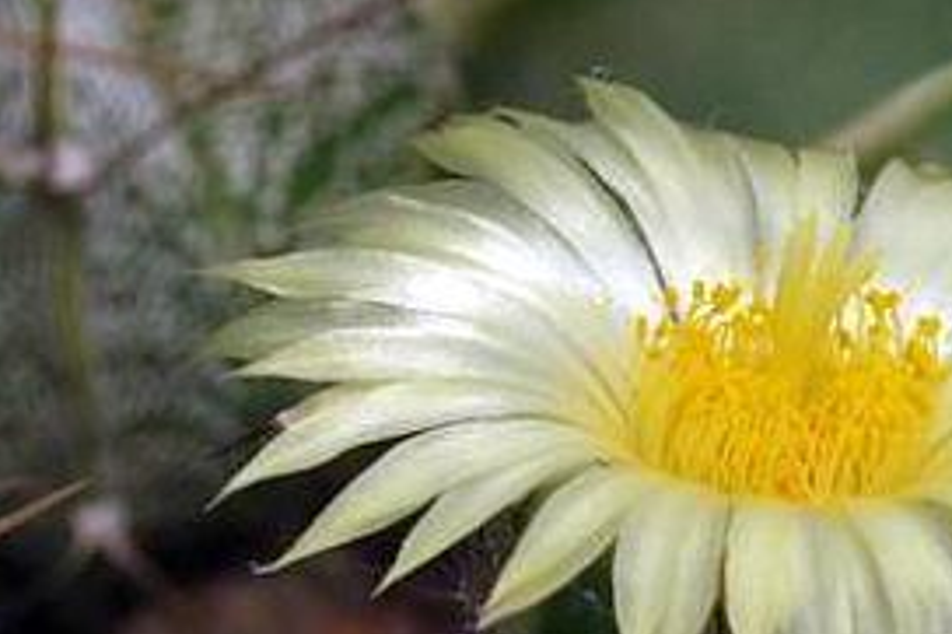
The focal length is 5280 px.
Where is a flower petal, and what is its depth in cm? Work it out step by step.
Location: (414, 481)
Edge pixels: (271, 565), (554, 425)
Size in pixels = √((554 − 271)² + (565 − 425)²) = 316 px
True size ≈ 1.6 cm
Depth = focal length × true size ÷ size in pixels = 5280 × 1.6 ÷ 316 = 26.7 cm
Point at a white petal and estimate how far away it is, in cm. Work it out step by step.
Location: (369, 422)
Edge pixels: (229, 481), (519, 401)
Size in pixels = √((519 − 229)² + (481 − 401)²) = 301 px
True size ≈ 1.5 cm
Depth = focal length × true size ÷ size in pixels = 5280 × 1.5 ÷ 301 = 26.3 cm
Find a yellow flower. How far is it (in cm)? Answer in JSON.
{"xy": [768, 401], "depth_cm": 27.6}
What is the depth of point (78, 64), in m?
0.392
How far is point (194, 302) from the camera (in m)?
0.394
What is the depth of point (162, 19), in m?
0.398
